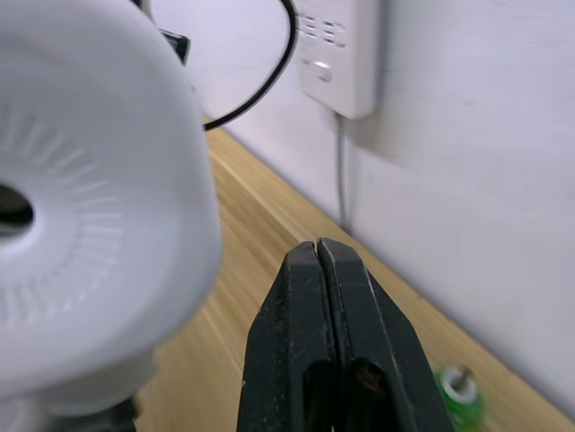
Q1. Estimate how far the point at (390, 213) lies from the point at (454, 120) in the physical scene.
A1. 13.1 cm

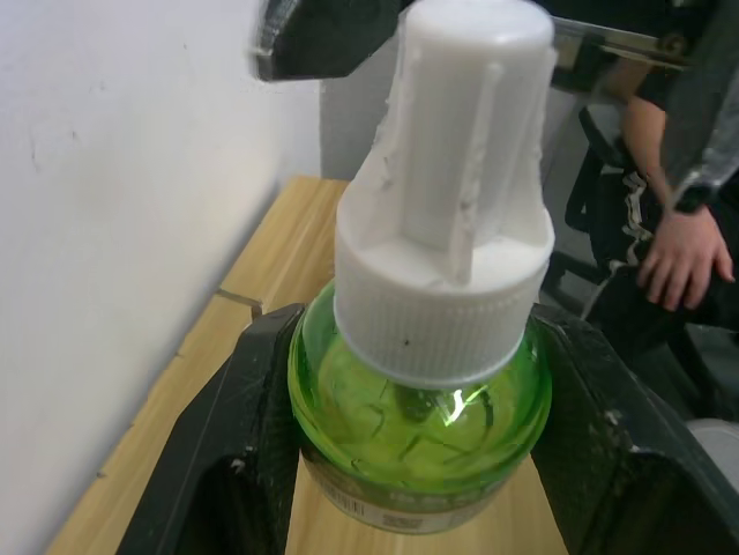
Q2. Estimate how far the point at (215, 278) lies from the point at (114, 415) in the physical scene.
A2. 16.1 cm

